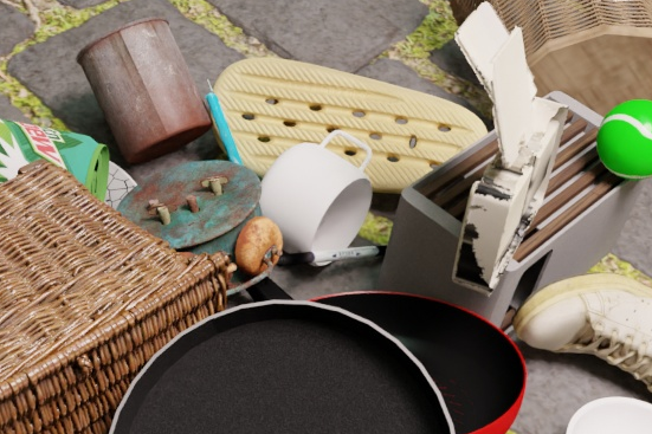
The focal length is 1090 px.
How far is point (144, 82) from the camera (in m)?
0.95
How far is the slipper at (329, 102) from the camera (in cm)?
101.6
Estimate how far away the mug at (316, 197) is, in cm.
94.0
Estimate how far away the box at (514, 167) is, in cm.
78.0
